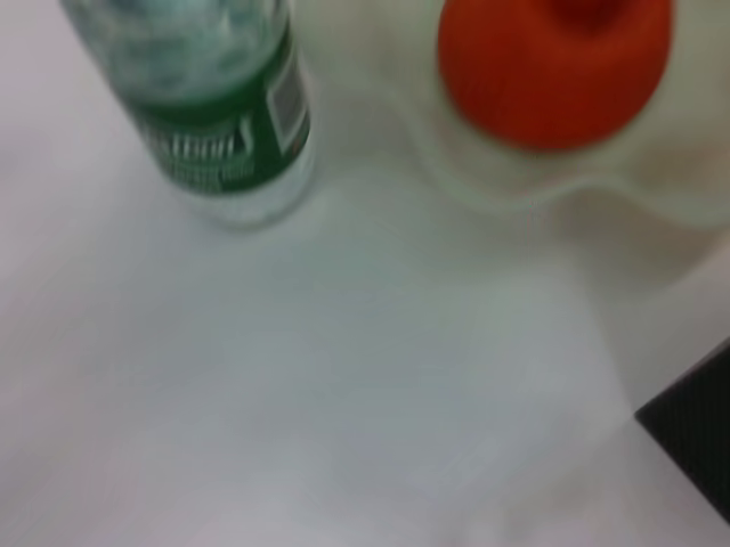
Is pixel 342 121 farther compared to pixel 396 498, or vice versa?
pixel 342 121

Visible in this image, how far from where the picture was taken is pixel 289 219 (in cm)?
27.1

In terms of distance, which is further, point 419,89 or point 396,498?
point 419,89

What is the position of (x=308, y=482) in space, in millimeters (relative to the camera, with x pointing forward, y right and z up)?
(234, -22, -70)

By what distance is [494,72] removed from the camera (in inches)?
9.71

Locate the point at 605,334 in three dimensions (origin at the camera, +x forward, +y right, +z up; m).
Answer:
(0.249, 0.083, -0.021)

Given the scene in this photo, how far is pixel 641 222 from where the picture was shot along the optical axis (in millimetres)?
264

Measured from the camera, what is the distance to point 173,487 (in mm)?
235

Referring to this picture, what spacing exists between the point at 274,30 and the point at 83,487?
0.163m

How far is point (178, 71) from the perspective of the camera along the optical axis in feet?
0.600

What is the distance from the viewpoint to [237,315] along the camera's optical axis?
0.842 ft

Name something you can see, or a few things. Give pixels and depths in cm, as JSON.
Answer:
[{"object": "bottle", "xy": [221, 125], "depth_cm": 20.4}]

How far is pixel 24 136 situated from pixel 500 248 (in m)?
0.200

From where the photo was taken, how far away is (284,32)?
199mm

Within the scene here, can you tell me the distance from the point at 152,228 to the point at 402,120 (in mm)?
109

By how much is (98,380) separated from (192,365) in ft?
0.109

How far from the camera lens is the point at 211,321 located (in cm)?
25.6
